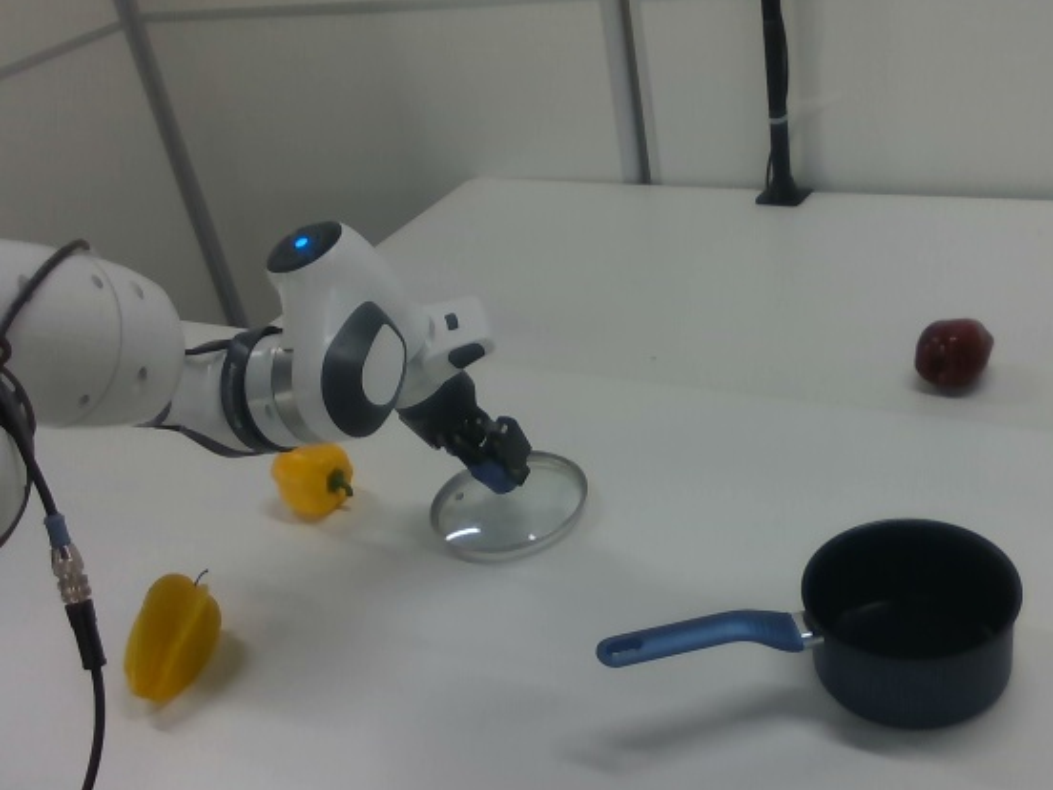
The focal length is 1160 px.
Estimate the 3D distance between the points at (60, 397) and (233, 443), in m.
0.285
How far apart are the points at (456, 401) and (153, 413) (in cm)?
36.4
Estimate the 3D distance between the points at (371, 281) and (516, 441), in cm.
23.3
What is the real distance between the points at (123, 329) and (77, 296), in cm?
3.5
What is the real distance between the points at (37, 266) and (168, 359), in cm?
9.9
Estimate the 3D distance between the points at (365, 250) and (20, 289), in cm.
35.1
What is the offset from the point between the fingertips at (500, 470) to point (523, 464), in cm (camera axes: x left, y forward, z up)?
-2.7, -3.9, 0.7
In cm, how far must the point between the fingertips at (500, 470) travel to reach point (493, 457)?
6.7
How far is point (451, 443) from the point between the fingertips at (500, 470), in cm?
6.8
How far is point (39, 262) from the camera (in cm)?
66.8
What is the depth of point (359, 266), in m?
0.953
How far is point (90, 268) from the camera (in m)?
0.701
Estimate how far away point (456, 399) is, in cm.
108.3
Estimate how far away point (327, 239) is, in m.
0.939
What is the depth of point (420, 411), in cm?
106.9
